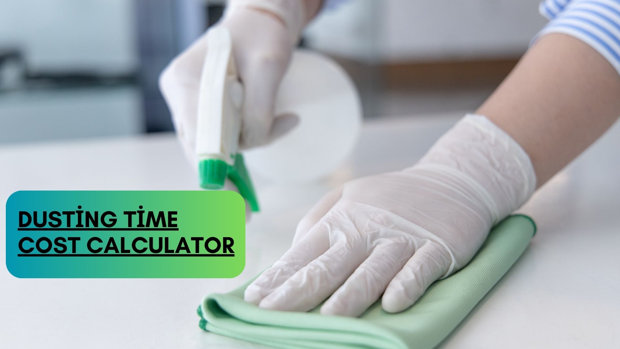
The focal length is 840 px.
The white latex glove located at x=401, y=227 has a width of 3.4 in.
Relative to the camera, the white latex glove located at x=401, y=227 sits at a depth of 23.6 in.
